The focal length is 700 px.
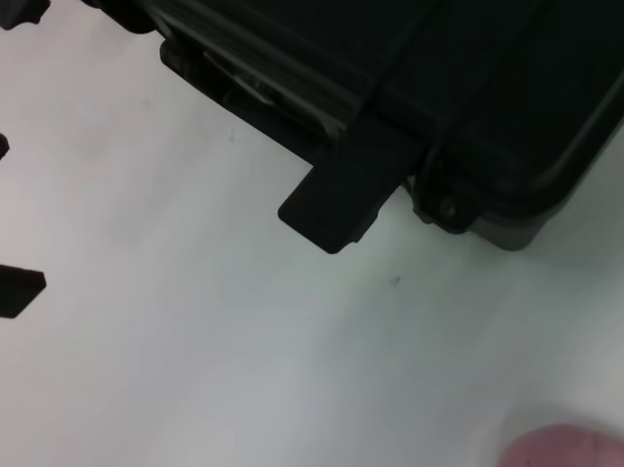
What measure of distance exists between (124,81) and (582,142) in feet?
0.901

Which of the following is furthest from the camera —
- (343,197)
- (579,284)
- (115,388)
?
(115,388)

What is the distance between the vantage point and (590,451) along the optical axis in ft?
0.959

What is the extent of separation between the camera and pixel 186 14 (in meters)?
0.260

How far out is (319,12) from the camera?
0.767 feet

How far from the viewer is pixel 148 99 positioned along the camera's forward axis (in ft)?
1.303

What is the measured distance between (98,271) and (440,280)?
7.32 inches

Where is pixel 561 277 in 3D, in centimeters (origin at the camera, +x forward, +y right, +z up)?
(31.9, 11.1, -2.0)

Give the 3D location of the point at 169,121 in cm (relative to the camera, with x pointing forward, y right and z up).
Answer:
(39.0, -8.0, 6.3)

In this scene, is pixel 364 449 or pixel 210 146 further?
pixel 210 146

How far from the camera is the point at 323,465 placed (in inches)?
13.05

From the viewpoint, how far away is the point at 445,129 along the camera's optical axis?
21.9 cm

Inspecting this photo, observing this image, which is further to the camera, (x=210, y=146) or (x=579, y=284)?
(x=210, y=146)

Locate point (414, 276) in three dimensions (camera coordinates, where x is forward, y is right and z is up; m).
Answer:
(0.332, 0.048, -0.021)

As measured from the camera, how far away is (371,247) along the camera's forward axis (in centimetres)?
34.0

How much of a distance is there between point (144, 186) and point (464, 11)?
0.719 ft

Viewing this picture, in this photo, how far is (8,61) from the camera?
17.03 inches

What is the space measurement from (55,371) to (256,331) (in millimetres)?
120

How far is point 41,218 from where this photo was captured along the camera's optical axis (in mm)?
401

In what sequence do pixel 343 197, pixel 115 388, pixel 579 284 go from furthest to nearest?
pixel 115 388
pixel 579 284
pixel 343 197

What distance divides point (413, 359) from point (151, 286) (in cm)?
14.3

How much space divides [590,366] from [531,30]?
16.1cm

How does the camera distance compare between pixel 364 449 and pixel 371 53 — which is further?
pixel 364 449
